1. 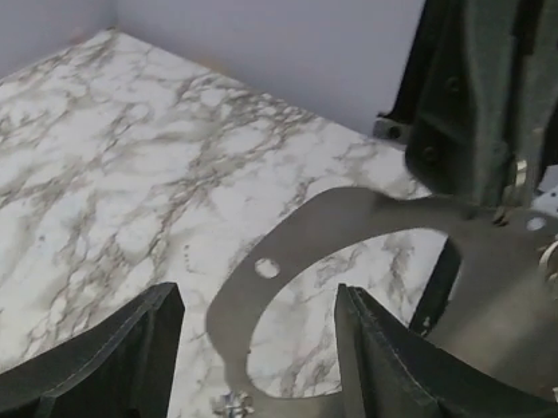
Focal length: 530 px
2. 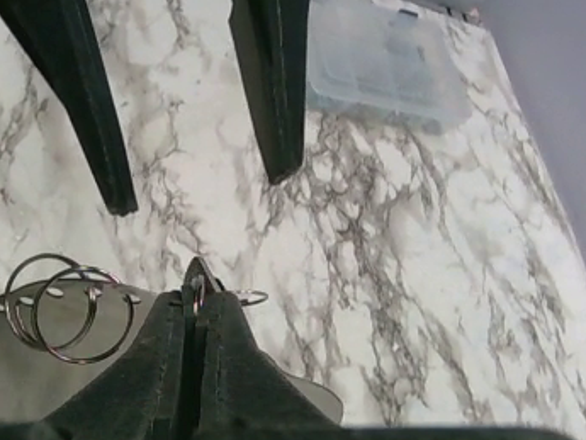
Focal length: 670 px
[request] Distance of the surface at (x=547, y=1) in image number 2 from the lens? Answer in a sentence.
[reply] The surface at (x=547, y=1) in image number 2 appears at a camera distance of 0.884 meters.
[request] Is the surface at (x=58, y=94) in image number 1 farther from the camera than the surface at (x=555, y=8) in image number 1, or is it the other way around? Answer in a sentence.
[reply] In terms of distance to the camera, between the surface at (x=58, y=94) in image number 1 and the surface at (x=555, y=8) in image number 1 the larger belongs to the surface at (x=58, y=94) in image number 1.
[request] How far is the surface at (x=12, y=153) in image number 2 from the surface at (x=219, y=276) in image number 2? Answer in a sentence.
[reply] Measured point to point, the surface at (x=12, y=153) in image number 2 and the surface at (x=219, y=276) in image number 2 are 0.177 meters apart.
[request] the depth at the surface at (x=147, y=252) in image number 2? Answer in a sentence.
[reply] The distance between the lens and the surface at (x=147, y=252) in image number 2 is 0.484 meters.
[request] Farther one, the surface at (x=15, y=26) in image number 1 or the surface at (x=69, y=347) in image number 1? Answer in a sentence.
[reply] Measured from the camera, the farther of the surface at (x=15, y=26) in image number 1 and the surface at (x=69, y=347) in image number 1 is the surface at (x=15, y=26) in image number 1.
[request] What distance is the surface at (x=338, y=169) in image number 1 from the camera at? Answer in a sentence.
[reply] The estimated depth of the surface at (x=338, y=169) in image number 1 from the camera is 0.790 meters.
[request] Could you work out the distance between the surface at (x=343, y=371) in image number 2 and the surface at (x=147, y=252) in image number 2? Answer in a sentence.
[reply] The straight-line distance between the surface at (x=343, y=371) in image number 2 and the surface at (x=147, y=252) in image number 2 is 0.181 meters.
